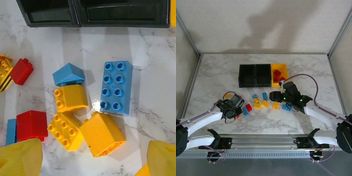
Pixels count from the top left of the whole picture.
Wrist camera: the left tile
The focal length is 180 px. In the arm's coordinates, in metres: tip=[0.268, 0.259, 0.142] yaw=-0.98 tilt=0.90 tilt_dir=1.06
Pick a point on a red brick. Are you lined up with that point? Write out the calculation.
Red brick: at (32, 124)
Where the gripper would land if lowered straight down: (153, 146)
Error right in the image: about -0.157 m
Error up in the image: about 0.027 m
Image right, in the arm's axes = (cos(yaw), sin(yaw)) = (cos(-0.98), sin(-0.98)) = (0.557, -0.830)
Image up, in the arm's axes = (-sin(yaw), cos(yaw)) = (0.830, 0.557)
Move = error right * image right + error up * image up = -0.157 * (0.557, -0.830) + 0.027 * (0.830, 0.557) = (-0.065, 0.145) m
Target = tip + move = (0.268, 0.259) + (-0.065, 0.145) = (0.203, 0.404) m
Distance to move = sqrt((-0.065)^2 + 0.145^2) = 0.159 m
Lined up (within 0.02 m)? 0.159 >= 0.02, so no
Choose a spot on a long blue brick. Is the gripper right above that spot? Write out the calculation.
Long blue brick: at (116, 86)
Where the gripper would land if lowered straight down: (153, 146)
Error right in the image: about -0.033 m
Error up in the image: about 0.068 m
Image right, in the arm's axes = (cos(yaw), sin(yaw)) = (cos(-0.98), sin(-0.98)) = (0.557, -0.830)
Image up, in the arm's axes = (-sin(yaw), cos(yaw)) = (0.830, 0.557)
Move = error right * image right + error up * image up = -0.033 * (0.557, -0.830) + 0.068 * (0.830, 0.557) = (0.038, 0.065) m
Target = tip + move = (0.268, 0.259) + (0.038, 0.065) = (0.306, 0.324) m
Distance to move = sqrt(0.038^2 + 0.065^2) = 0.075 m
Lined up (within 0.02 m)? 0.075 >= 0.02, so no
